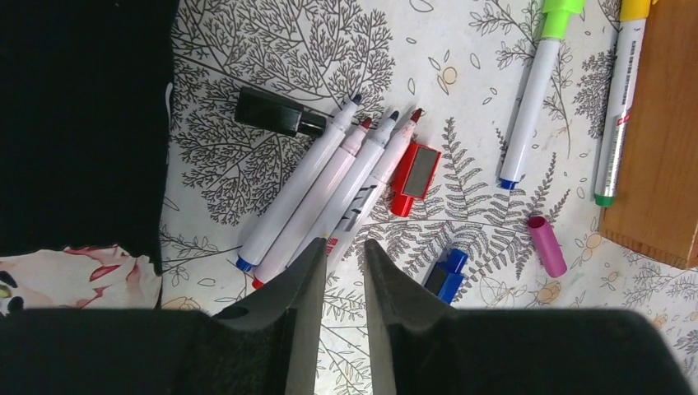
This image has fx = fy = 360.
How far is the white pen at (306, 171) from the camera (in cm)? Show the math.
True size ≈ 8.8 cm
Edges: (240, 269), (359, 93)
Apparent size = √((359 − 240)² + (269 − 93)²) = 212 px
Depth = focal length × true size / apparent size = 360 × 8.8 / 212 = 14.9 cm
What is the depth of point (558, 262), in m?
0.20
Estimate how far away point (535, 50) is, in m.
0.17
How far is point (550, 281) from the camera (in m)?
0.23
